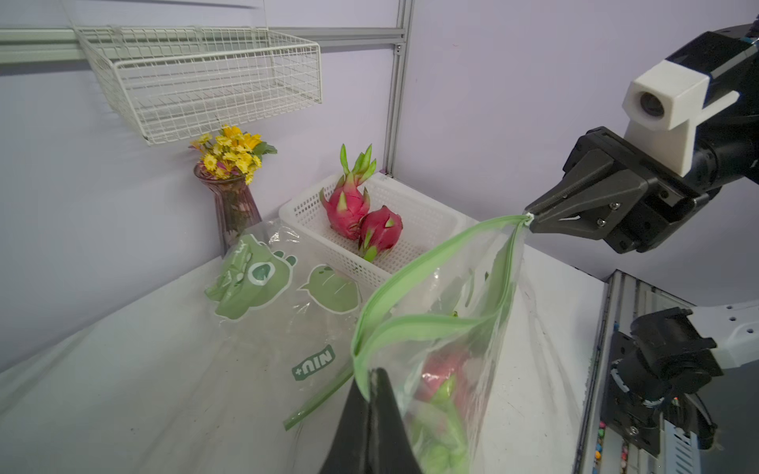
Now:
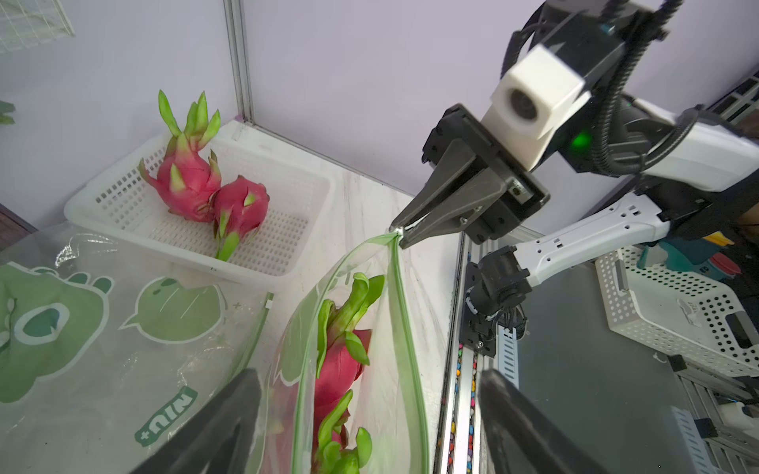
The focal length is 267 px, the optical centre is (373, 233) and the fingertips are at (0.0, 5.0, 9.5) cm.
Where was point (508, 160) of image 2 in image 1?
[654, 167]
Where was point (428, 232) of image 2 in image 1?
[559, 220]
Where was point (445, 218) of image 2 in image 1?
[577, 207]
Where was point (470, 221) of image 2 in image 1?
[609, 225]
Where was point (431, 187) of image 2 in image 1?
[564, 183]
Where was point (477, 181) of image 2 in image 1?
[614, 179]
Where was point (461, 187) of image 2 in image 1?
[596, 183]
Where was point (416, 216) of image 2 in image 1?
[548, 206]
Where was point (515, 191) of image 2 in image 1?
[662, 194]
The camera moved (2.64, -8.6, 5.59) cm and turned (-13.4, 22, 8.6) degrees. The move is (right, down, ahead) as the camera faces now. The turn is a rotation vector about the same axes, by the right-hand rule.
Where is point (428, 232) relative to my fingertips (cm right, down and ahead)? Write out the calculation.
In image 1: (559, 220)
Lens distortion: small
Corrected for the turn = (559, 220) rotated by (13.4, -22, -8.6) degrees = (431, 145)
Shift in y = 145 - 232 = -87 px
Pixels from centre = 145 - 233 = -88 px
Depth = (focal length * move down - pixels from centre * move ahead) / shift = (267 * (-8.6) - (-88) * 5.59) / (-87) = (-2296.2 - (-491.92)) / (-87) = -1804.28 / (-87) = 20.7 cm
Right of the camera = (x - centre x) * depth / focal length = (428 - 373) * 20.7 / 267 = 4.3 cm
Down from the camera = (y - centre y) * depth / focal length = (232 - 233) * 20.7 / 267 = -0.1 cm
Offset = (right, down, depth) - fingertips = (4.3, -0.1, 20.7) - (0.0, 5.0, 9.5) = (4.3, -5.1, 11.2) cm
Between the fingers? no
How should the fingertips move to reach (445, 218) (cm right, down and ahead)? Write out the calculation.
In image 1: (577, 207)
Lens distortion: small
Corrected for the turn = (577, 207) rotated by (13.4, -22, -8.6) degrees = (444, 132)
Shift in y = 132 - 218 = -86 px
Pixels from centre = 132 - 233 = -101 px
Depth = (focal length * move down - pixels from centre * move ahead) / shift = (267 * (-8.6) - (-101) * 5.59) / (-86) = (-2296.2 - (-564.59)) / (-86) = -1731.61 / (-86) = 20.1 cm
Right of the camera = (x - centre x) * depth / focal length = (445 - 373) * 20.1 / 267 = 5.4 cm
Down from the camera = (y - centre y) * depth / focal length = (218 - 233) * 20.1 / 267 = -1.1 cm
Offset = (right, down, depth) - fingertips = (5.4, -1.1, 20.1) - (0.0, 5.0, 9.5) = (5.4, -6.1, 10.6) cm
Between the fingers? no
